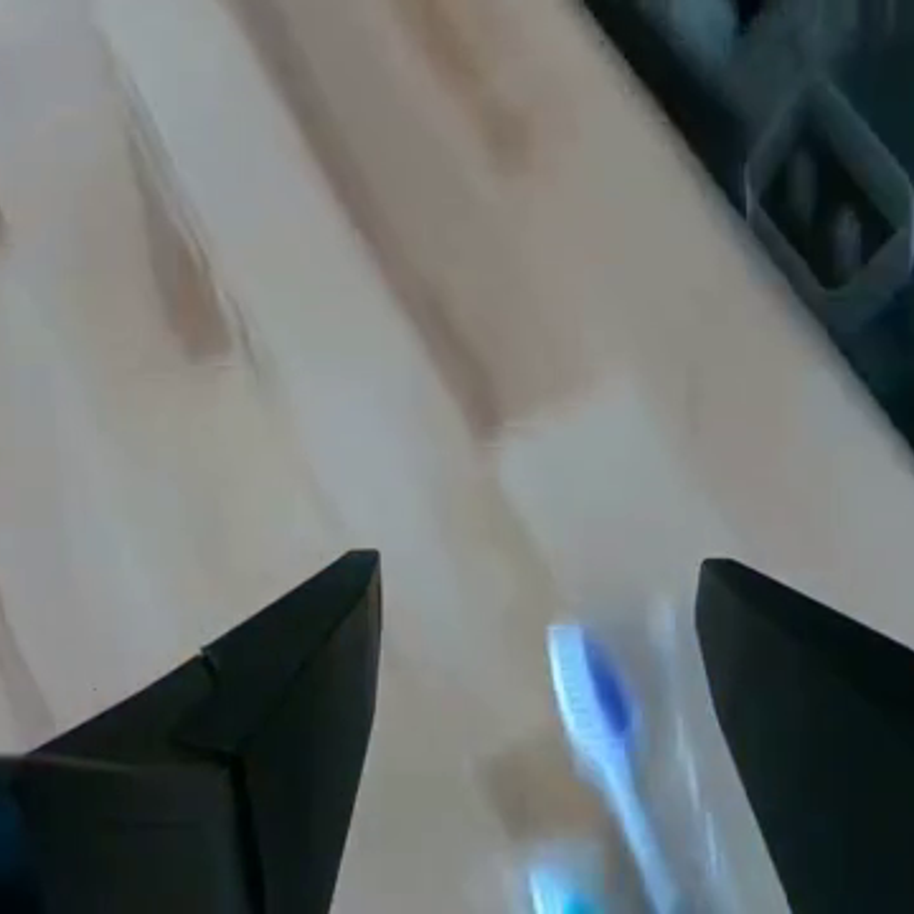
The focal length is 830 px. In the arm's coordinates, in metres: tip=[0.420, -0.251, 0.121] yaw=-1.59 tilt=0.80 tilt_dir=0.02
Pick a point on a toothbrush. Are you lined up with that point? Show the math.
Toothbrush: pixel (590, 686)
Going straight down, the gripper lands at: (526, 721)
Error right in the picture ≈ 0.016 m
Error up in the picture ≈ 0.007 m
Picture right, in the arm's axes = (cos(yaw), sin(yaw)) = (cos(-1.59), sin(-1.59)) = (-0.019, -1.000)
Picture up, in the arm's axes = (-sin(yaw), cos(yaw)) = (1.000, -0.019)
Move = error right * picture right + error up * picture up = 0.016 * (-0.019, -1.000) + 0.007 * (1.000, -0.019) = (0.007, -0.016) m
Goal = tip + move = (0.420, -0.251) + (0.007, -0.016) = (0.427, -0.267) m
Distance to move = sqrt(0.007^2 + (-0.016)^2) = 0.017 m
Lined up (within 0.02 m)? 0.017 < 0.02, so yes
